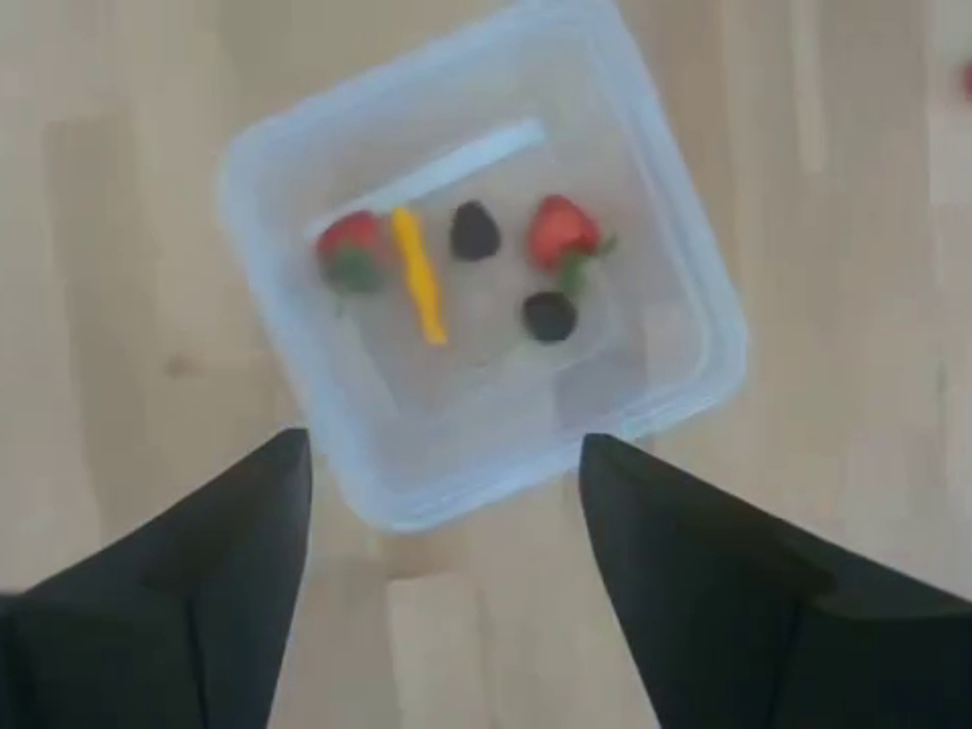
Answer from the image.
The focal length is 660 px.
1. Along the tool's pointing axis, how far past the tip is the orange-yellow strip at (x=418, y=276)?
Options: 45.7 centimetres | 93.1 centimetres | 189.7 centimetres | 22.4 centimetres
22.4 centimetres
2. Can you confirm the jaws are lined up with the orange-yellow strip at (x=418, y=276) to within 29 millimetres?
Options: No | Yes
Yes
